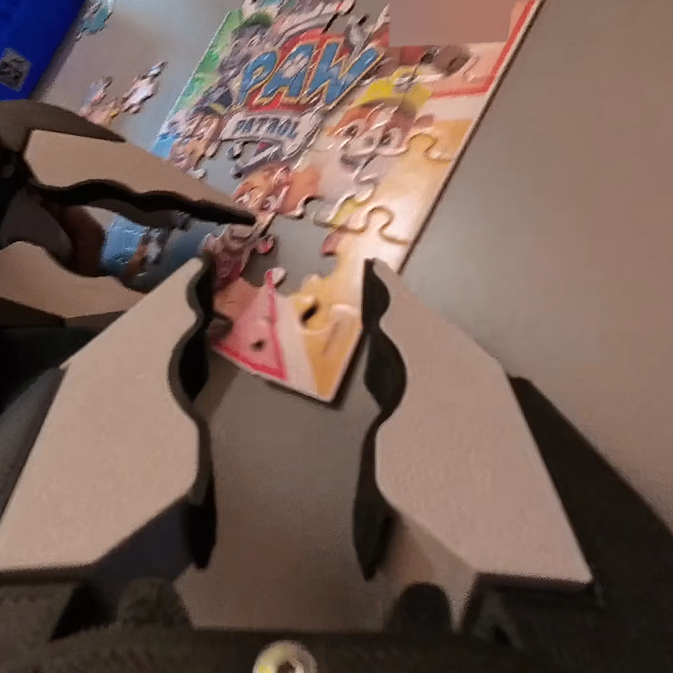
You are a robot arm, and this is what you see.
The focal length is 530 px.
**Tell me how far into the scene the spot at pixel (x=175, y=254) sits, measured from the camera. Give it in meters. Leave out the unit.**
0.271

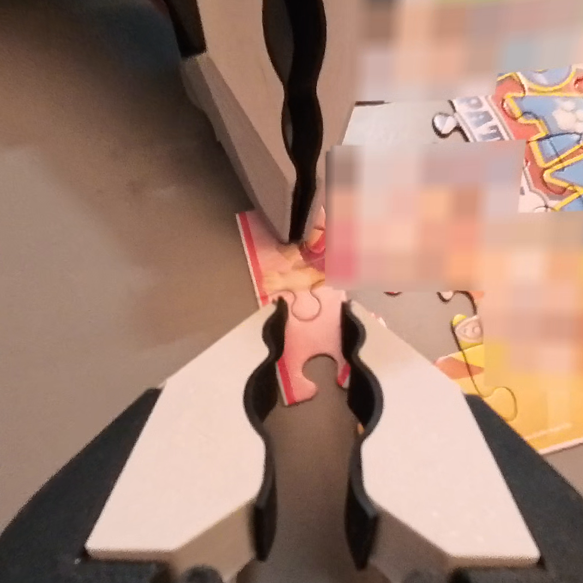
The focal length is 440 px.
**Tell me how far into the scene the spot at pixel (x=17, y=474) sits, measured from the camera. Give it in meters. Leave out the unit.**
0.144

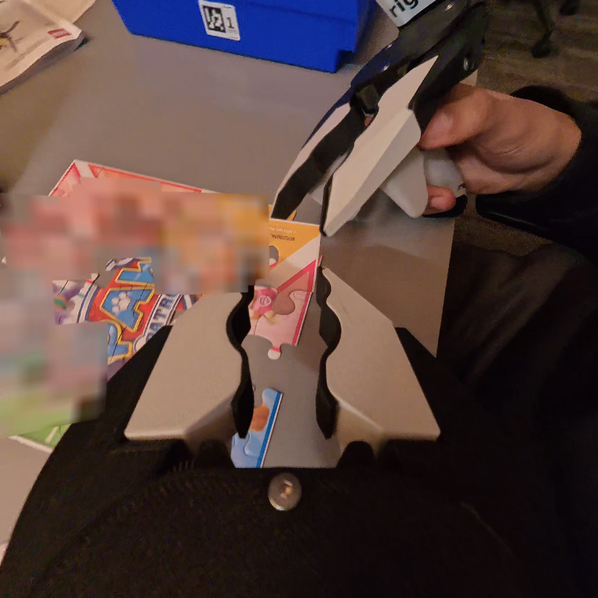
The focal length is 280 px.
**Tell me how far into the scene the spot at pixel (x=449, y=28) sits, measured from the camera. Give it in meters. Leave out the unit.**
0.146

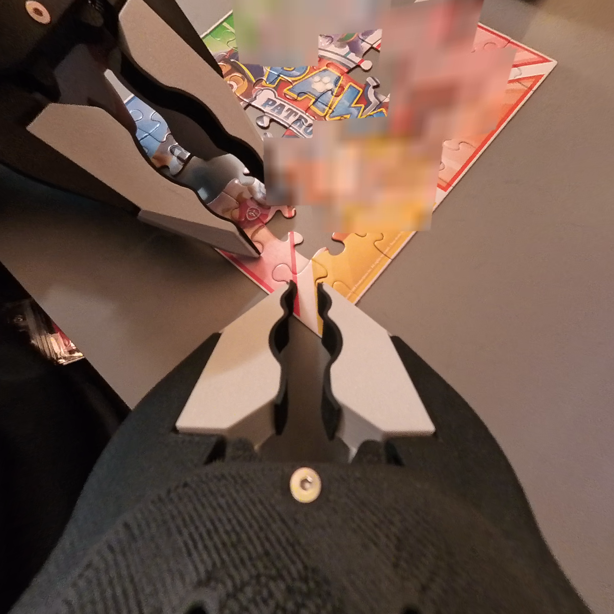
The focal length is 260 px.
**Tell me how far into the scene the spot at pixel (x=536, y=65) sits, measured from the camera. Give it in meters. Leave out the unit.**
0.187

